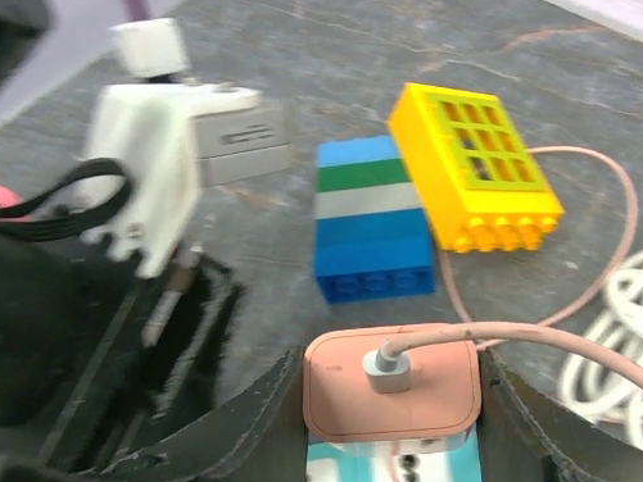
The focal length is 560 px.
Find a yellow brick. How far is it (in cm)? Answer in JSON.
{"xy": [493, 207], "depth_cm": 28.5}
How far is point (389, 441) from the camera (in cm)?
13.0
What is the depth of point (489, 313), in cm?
31.0
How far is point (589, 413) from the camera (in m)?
0.257
